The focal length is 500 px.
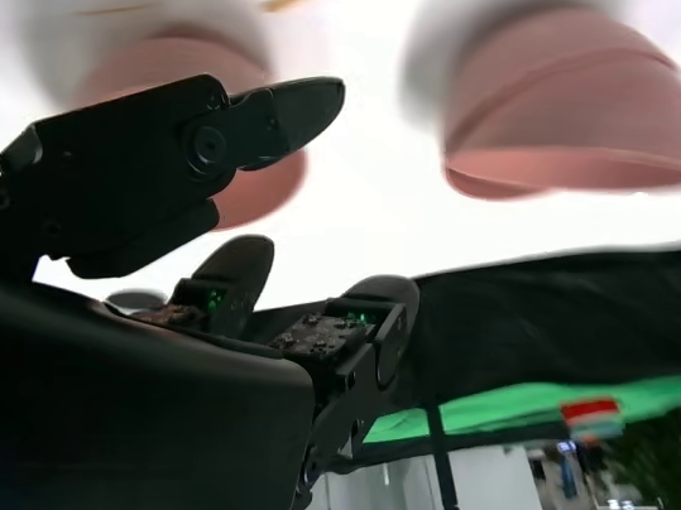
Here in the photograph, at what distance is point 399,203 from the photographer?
1.315 ft

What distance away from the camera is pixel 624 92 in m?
0.227

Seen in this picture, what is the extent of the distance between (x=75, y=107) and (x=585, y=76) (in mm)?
256

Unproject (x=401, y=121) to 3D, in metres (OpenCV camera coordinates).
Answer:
(0.038, -0.084, 0.314)

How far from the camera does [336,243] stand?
1.451ft

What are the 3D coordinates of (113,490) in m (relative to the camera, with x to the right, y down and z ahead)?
(-0.028, 0.029, 0.060)

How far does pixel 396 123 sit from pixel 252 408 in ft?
0.872

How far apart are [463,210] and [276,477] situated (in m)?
0.371

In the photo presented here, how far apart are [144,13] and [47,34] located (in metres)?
0.046

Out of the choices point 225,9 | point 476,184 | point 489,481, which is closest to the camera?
point 225,9

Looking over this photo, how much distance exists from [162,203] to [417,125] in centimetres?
25.9

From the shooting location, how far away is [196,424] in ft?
0.223

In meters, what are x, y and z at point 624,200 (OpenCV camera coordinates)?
(0.260, -0.050, 0.460)

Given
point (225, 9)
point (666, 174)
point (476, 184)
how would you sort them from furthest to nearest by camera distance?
point (476, 184)
point (666, 174)
point (225, 9)

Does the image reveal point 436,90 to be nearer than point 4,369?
No

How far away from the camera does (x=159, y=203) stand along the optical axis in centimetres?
8.5

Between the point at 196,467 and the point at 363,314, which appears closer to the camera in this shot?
the point at 196,467

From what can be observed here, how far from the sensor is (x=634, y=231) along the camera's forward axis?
20.82 inches

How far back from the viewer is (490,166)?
0.306m

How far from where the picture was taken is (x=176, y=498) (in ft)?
0.222

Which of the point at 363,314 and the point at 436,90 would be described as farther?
the point at 436,90

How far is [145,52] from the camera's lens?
23.7 centimetres
